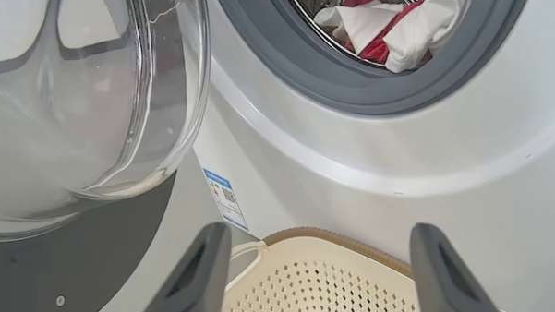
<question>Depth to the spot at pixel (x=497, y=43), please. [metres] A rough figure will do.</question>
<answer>0.31</answer>
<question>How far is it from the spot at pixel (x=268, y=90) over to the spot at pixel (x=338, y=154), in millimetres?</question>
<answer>110</answer>
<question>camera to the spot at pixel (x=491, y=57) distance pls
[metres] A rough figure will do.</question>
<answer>0.32</answer>
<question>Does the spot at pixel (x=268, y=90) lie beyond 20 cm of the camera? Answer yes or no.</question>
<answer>yes</answer>
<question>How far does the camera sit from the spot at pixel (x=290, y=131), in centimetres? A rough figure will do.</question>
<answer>53</answer>
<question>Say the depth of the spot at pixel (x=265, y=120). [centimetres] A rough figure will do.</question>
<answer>55</answer>
